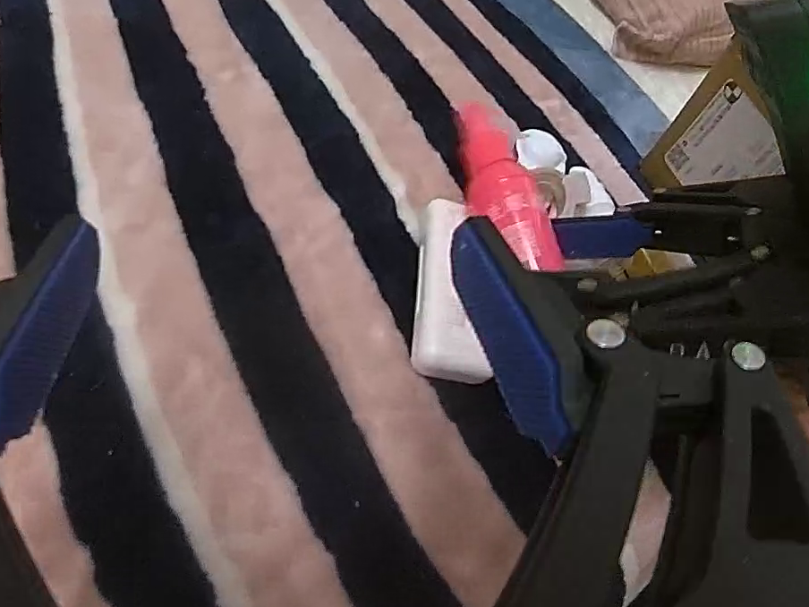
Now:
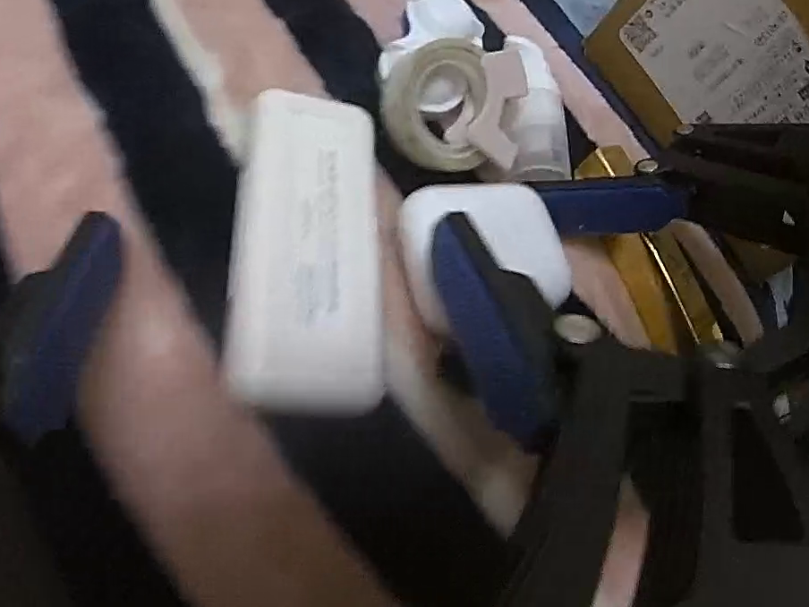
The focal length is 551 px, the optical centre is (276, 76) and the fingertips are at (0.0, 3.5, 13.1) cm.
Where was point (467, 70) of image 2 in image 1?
[554, 187]
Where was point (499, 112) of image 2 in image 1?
[573, 212]
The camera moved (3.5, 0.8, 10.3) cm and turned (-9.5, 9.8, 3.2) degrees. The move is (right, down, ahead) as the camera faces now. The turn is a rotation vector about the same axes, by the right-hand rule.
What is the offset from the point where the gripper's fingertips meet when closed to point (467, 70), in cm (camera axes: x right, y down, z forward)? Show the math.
In image 1: (554, 187)
Lens distortion: too large to triangulate
Estimated depth ≈ 16.7 cm
Right of the camera ≈ 6.0 cm
Down from the camera ≈ -0.2 cm
From the fingertips = (right, down, depth) - fingertips = (6.0, -0.2, 16.7) - (0.0, 3.5, 13.1) = (6.0, -3.7, 3.6) cm
Between the fingers? no
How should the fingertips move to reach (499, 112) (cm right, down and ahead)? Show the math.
In image 1: (573, 212)
Lens distortion: too large to triangulate
Estimated depth ≈ 16.3 cm
Right of the camera ≈ 7.0 cm
Down from the camera ≈ 1.1 cm
From the fingertips = (right, down, depth) - fingertips = (7.0, 1.1, 16.3) - (0.0, 3.5, 13.1) = (7.0, -2.4, 3.2) cm
Between the fingers? no
